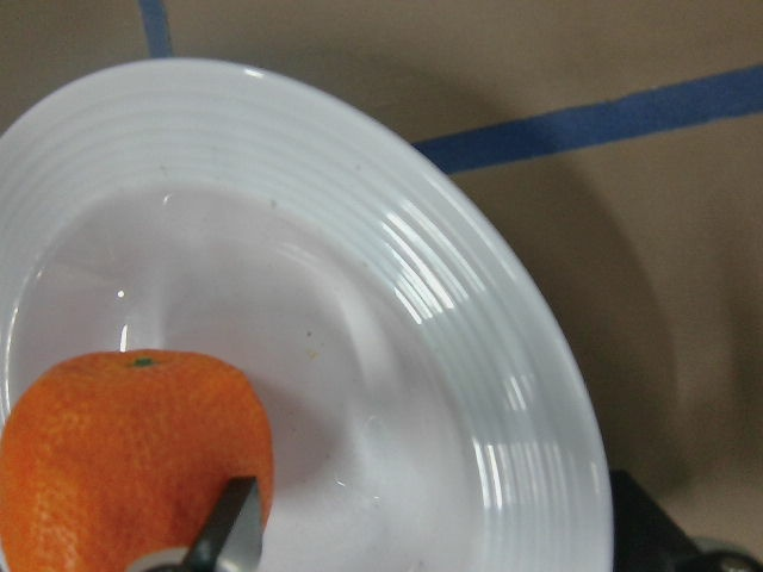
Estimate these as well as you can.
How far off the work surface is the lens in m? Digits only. 0.144
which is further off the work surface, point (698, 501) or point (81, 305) point (81, 305)
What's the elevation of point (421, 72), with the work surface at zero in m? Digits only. 0.000
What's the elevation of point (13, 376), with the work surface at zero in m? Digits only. 0.027
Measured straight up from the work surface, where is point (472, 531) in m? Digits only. 0.021
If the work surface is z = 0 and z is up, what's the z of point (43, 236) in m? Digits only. 0.028
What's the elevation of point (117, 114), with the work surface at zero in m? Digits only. 0.031
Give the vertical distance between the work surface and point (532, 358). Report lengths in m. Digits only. 0.031
